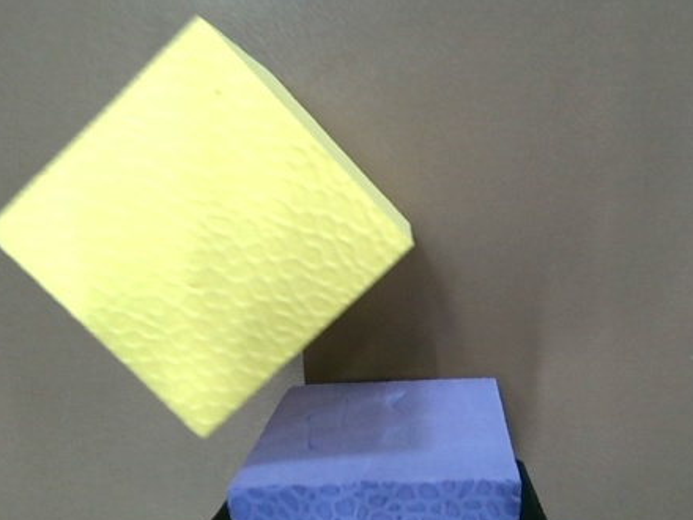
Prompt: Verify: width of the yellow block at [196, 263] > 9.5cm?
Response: No

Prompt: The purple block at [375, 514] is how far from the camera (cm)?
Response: 12.1cm

